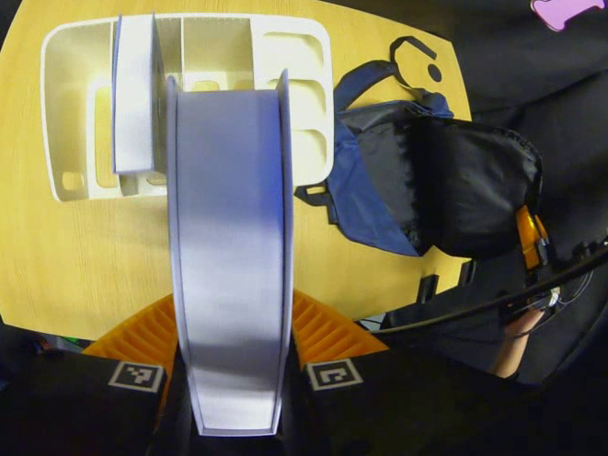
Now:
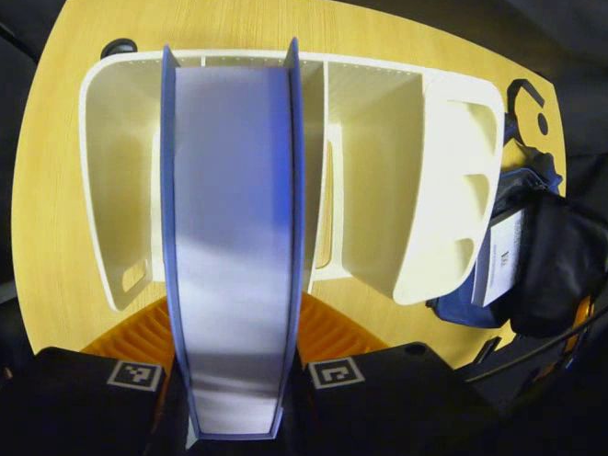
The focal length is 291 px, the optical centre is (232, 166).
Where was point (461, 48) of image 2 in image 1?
[342, 12]
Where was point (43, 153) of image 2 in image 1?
[9, 111]
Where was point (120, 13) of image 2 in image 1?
[64, 7]
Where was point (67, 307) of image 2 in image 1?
[28, 238]
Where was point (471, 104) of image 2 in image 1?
[299, 32]
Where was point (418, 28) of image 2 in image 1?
out of view
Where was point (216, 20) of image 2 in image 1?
[135, 7]
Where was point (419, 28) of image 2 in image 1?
out of view
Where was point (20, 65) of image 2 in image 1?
out of view
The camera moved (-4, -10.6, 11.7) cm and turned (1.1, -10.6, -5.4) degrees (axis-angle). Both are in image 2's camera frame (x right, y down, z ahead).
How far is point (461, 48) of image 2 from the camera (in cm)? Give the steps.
Match in image 1: (342, 12)
Lens distortion: too large to triangulate
Estimated depth ≈ 36.2 cm
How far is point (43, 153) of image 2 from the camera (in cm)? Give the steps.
Match in image 1: (9, 111)
Lens distortion: too large to triangulate
Estimated depth ≈ 32.0 cm
